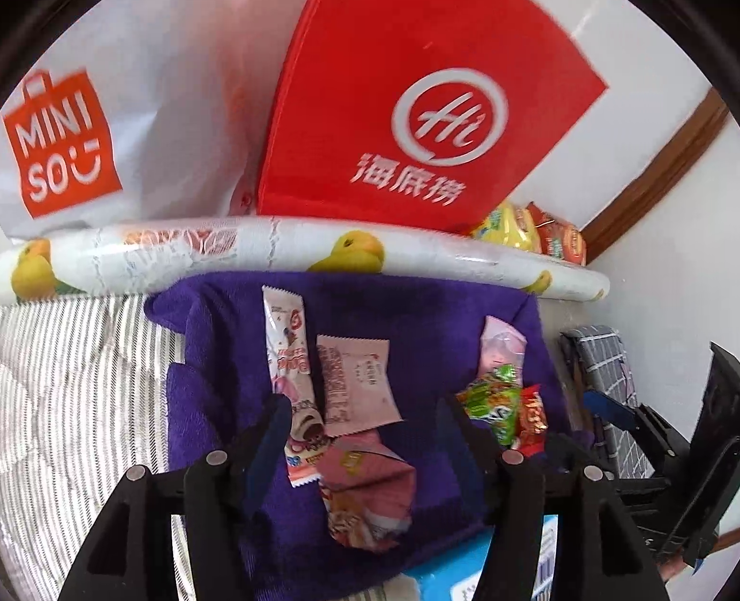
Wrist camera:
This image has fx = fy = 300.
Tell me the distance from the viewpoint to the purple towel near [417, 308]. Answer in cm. 25.9 centimetres
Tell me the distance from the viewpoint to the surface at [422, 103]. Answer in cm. 16.1 centimetres
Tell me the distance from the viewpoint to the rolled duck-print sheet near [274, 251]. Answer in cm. 18.1 centimetres
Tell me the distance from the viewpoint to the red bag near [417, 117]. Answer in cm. 17.1 centimetres
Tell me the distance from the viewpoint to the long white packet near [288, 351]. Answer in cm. 17.2 centimetres
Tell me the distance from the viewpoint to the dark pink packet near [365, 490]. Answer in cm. 12.2 centimetres
